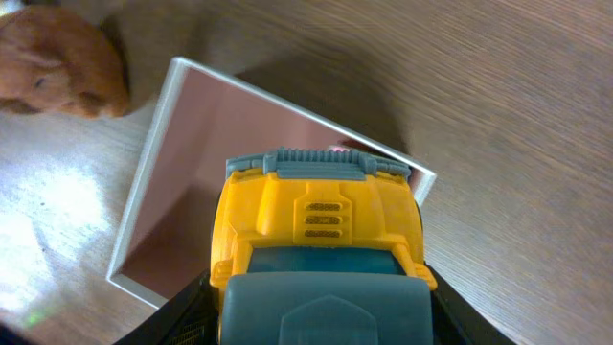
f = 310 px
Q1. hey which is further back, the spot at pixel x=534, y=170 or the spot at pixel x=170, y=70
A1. the spot at pixel x=170, y=70

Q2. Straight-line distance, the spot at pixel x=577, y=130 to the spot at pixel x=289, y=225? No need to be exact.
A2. 12 inches

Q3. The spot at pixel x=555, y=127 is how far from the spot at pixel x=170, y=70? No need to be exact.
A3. 14 inches

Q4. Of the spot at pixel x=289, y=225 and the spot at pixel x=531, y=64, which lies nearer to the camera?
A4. the spot at pixel x=289, y=225

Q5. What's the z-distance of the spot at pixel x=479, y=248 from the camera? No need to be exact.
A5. 11 inches

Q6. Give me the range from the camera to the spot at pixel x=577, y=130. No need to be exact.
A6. 10 inches

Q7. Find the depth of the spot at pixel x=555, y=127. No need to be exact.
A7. 10 inches

